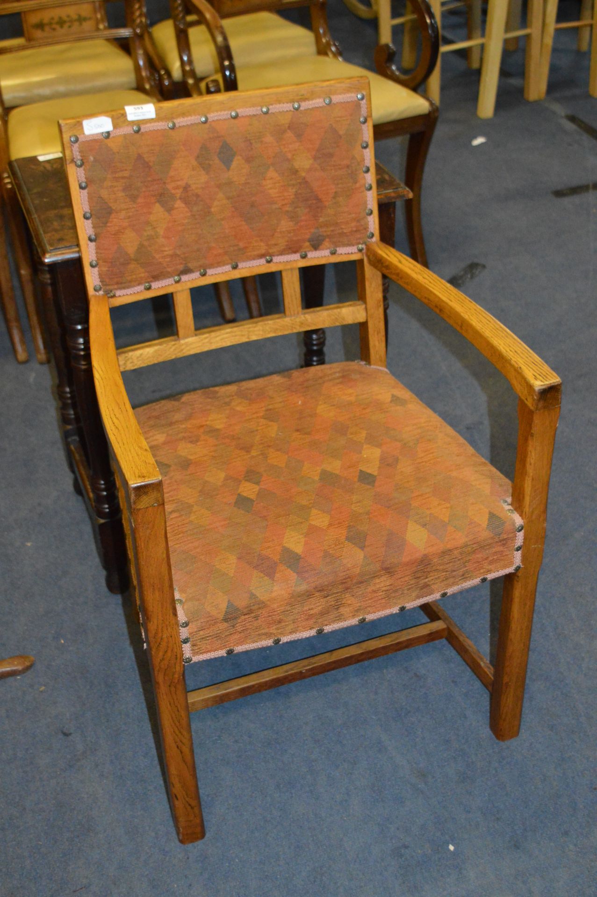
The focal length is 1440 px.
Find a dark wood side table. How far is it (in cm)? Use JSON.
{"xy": [71, 354], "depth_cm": 214.9}
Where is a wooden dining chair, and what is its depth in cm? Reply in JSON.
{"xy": [292, 438], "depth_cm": 199.4}
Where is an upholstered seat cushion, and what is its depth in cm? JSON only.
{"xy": [320, 505], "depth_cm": 187.8}
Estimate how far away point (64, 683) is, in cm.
221.6
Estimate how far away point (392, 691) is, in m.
2.180
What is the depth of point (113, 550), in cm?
230.6
